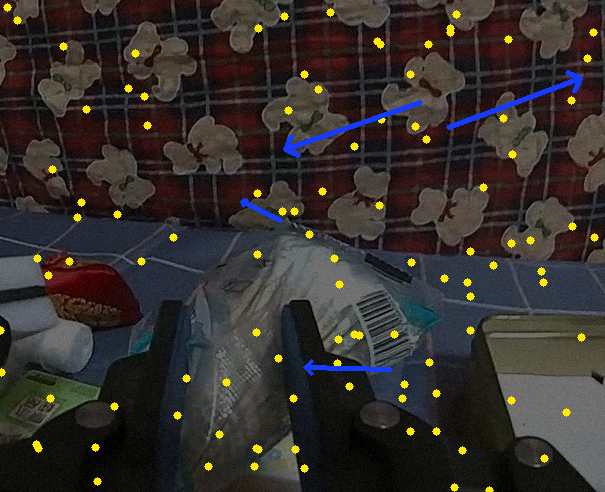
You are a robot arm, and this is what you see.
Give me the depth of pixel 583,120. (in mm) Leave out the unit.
437
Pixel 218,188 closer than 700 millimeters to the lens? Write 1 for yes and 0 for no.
1
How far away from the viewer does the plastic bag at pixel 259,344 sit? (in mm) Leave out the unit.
118
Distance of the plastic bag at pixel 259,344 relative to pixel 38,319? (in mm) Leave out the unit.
86
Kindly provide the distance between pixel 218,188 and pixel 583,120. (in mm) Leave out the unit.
368
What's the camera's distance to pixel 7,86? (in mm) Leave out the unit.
466
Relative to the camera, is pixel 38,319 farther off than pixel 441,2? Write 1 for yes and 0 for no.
0
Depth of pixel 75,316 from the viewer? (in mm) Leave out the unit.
296
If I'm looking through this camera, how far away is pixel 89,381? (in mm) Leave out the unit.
277
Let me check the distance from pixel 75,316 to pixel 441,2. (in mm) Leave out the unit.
382
